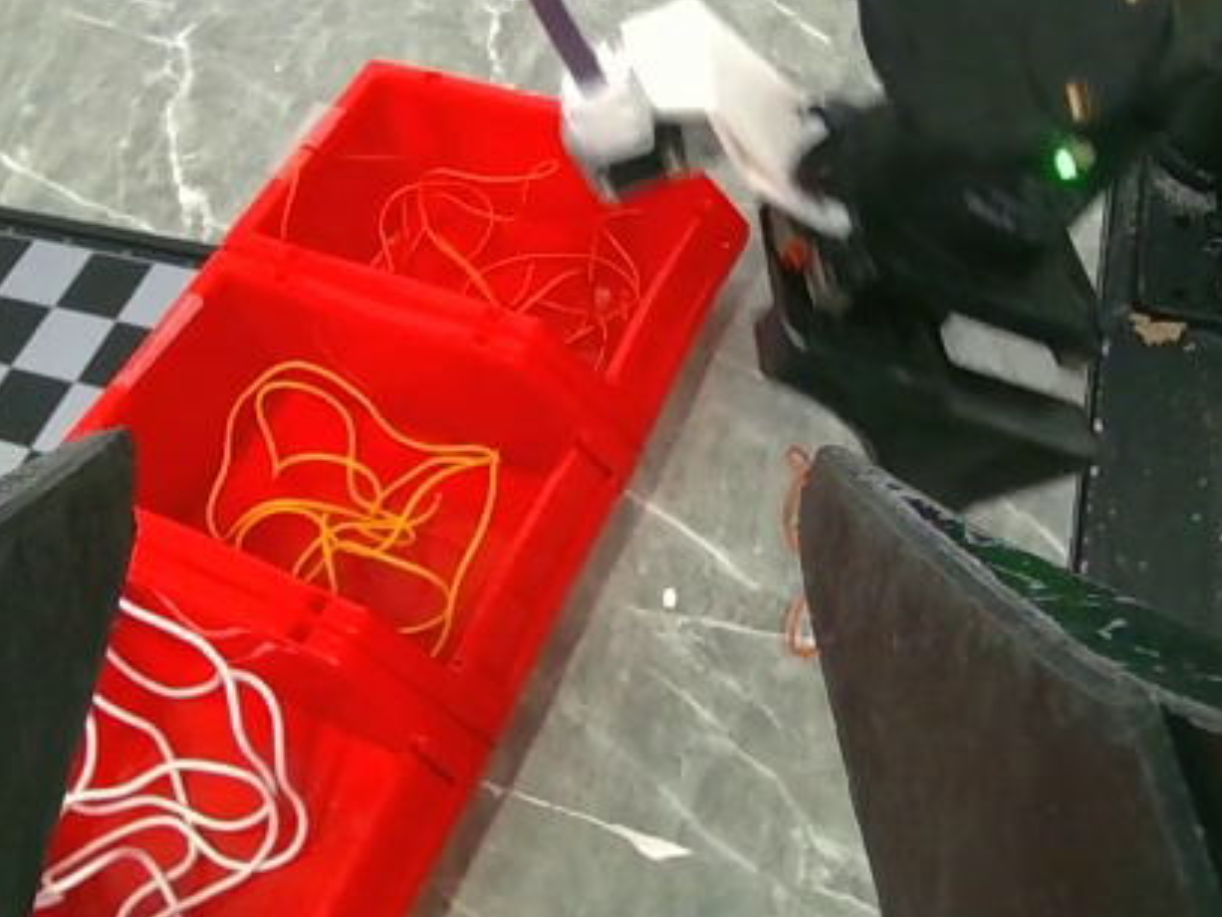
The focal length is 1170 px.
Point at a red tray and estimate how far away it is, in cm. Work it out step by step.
Pixel: (404, 126)
Endpoints: (312, 135), (699, 323)
Size in pixels = √((699 − 312)² + (323 − 135)²) = 430 px
Physical size ≈ 18.1 cm
Depth = focal length × physical size ÷ size in pixels = 1170 × 18.1 ÷ 430 = 49.2 cm
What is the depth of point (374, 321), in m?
0.433
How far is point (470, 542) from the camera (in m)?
0.448
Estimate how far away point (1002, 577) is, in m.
0.098
